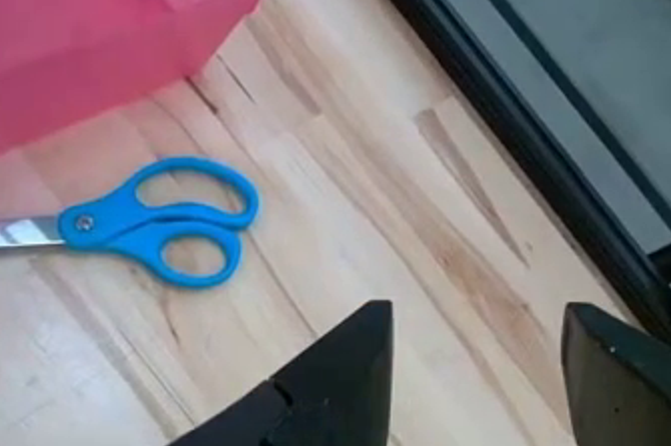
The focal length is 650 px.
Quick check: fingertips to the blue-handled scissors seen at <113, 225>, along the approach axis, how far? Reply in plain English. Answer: Depth-wise, along the approach, the blue-handled scissors seen at <113, 225> lies in front of the fingers by 0.138 m.
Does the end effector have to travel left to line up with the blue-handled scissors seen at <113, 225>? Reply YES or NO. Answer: YES.
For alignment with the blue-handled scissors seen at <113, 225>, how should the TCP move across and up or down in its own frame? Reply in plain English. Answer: To center the blue-handled scissors seen at <113, 225> on the tool axis, the gripper moves 0.130 m to the left and 0.036 m down.
